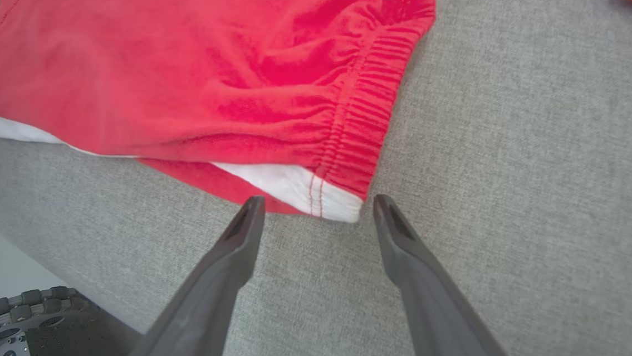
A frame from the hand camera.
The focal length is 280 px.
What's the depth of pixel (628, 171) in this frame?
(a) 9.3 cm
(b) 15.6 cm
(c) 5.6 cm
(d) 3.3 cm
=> a
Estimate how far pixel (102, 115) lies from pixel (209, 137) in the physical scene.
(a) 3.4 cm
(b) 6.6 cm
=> b
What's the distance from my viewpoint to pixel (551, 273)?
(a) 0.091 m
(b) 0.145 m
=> a
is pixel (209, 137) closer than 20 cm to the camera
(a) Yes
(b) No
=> a
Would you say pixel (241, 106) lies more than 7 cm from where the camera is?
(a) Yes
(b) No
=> a
